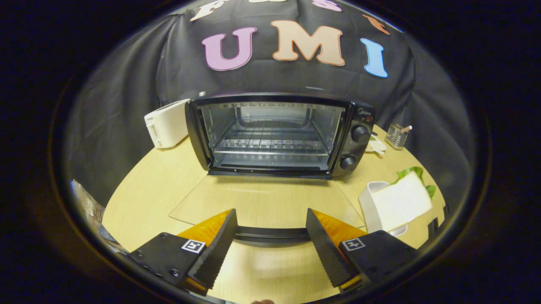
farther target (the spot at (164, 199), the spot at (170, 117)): The spot at (170, 117)
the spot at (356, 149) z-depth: 24 cm
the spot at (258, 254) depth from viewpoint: 17 cm
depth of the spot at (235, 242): 18 cm
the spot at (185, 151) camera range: 39 cm
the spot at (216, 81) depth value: 57 cm
